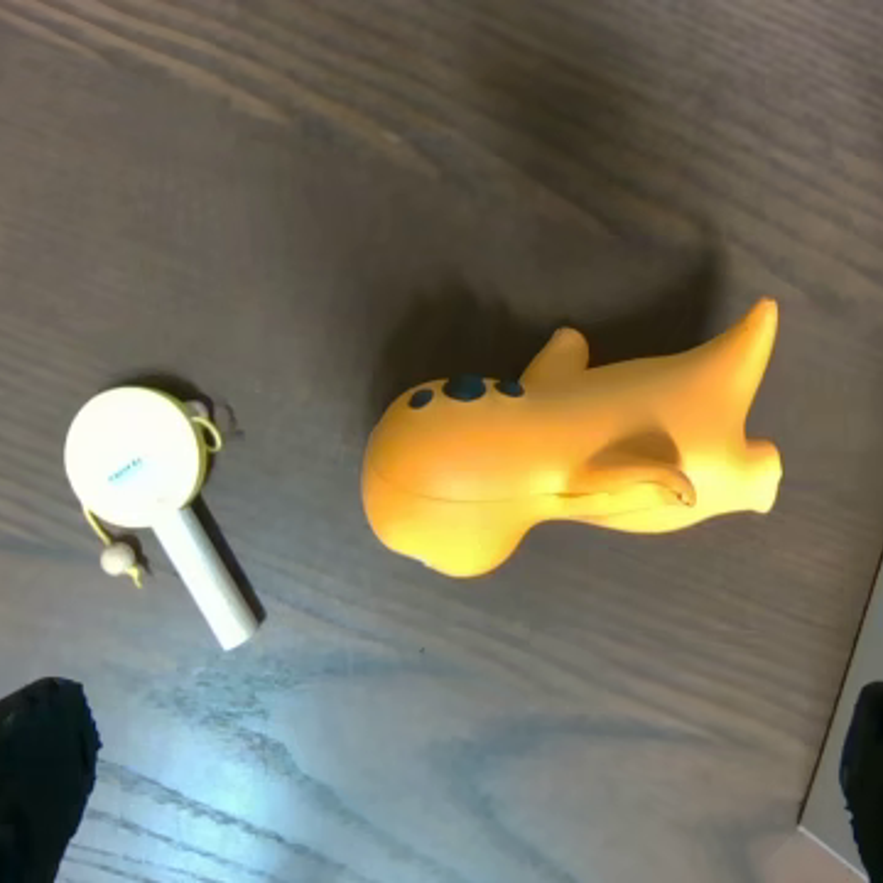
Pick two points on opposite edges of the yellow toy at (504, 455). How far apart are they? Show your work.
Actual size: about 13.1 cm
Edge pixels: (364, 486), (752, 401)
Apparent size = sqrt((752 - 364)^2 + (486 - 401)^2) = 397 px
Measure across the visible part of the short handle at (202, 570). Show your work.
Actual size: about 5.1 cm
Edge pixels: (172, 518), (244, 641)
Apparent size = sqrt((244 - 172)^2 + (641 - 518)^2) = 143 px
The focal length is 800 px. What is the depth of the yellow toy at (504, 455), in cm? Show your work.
Depth = focal length * actual size / apparent size = 800 * 13.1 / 397 = 26.4 cm
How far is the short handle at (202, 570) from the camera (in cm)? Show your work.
Depth = focal length * actual size / apparent size = 800 * 5.1 / 143 = 28.5 cm
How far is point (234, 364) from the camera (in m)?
0.303
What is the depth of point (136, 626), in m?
0.293
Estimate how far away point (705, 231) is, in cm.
32.6
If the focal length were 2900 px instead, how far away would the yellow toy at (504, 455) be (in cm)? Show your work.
Depth = focal length * actual size / apparent size = 2900 * 13.1 / 397 = 95.7 cm
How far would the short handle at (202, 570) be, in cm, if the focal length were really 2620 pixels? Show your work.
Depth = focal length * actual size / apparent size = 2620 * 5.1 / 143 = 93.4 cm
